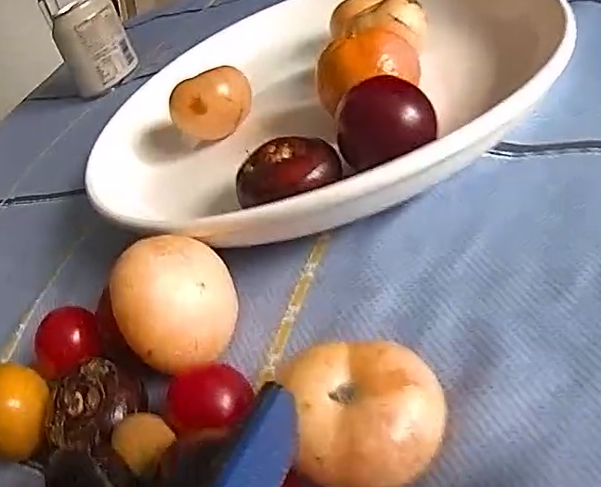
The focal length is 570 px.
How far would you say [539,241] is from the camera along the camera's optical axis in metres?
0.183

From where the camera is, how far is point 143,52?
0.563 m

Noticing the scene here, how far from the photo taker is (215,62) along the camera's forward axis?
37.2 centimetres

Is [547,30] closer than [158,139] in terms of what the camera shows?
Yes

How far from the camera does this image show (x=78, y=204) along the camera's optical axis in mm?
348

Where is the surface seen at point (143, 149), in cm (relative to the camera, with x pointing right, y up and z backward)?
(-9.3, 5.2, -32.0)

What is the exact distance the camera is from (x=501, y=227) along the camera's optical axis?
0.195m

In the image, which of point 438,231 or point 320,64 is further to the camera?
point 320,64

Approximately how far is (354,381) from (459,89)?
18.1 centimetres

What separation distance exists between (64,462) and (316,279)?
4.42 inches

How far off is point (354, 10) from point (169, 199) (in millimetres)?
157

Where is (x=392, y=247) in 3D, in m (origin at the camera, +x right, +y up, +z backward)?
(0.034, -0.001, -0.209)

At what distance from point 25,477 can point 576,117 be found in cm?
28.0

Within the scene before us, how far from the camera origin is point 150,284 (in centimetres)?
18.1

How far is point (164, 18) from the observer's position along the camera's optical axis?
2.125ft

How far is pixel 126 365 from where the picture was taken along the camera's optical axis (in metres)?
0.203

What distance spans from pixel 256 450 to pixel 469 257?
4.70 inches

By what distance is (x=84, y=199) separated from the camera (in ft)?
1.141

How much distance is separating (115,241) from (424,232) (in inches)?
6.61

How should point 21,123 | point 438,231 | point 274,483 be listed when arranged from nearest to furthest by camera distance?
point 274,483 → point 438,231 → point 21,123

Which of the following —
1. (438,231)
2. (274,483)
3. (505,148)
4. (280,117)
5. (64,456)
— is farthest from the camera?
(280,117)

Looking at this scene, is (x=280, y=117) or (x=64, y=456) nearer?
(x=64, y=456)

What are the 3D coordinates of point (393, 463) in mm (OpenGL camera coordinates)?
(20, -52, -127)
